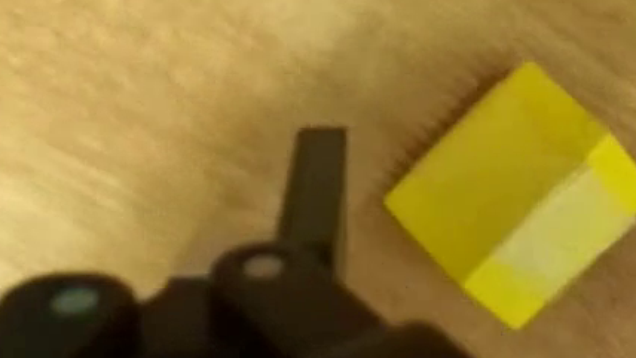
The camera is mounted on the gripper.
The estimated width of the small yellow block is 4.1cm.
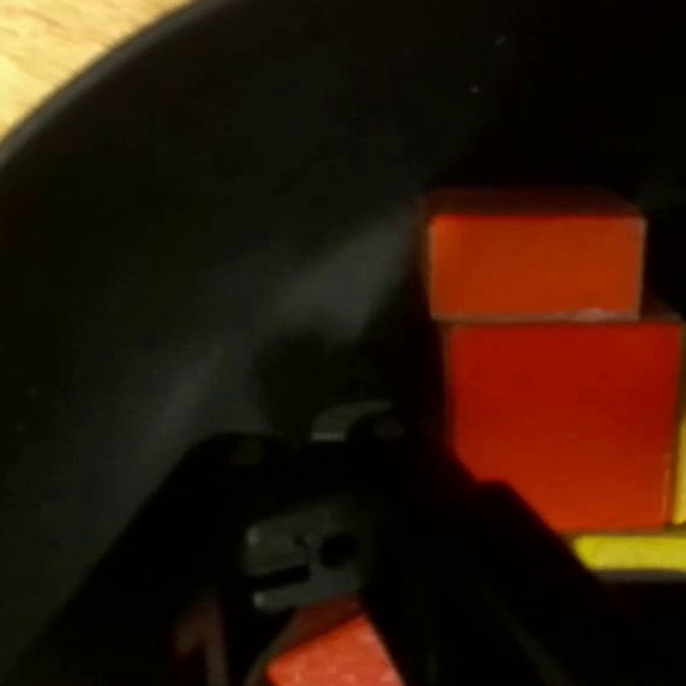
The estimated width of the red block at (564, 387) is 3.6cm.
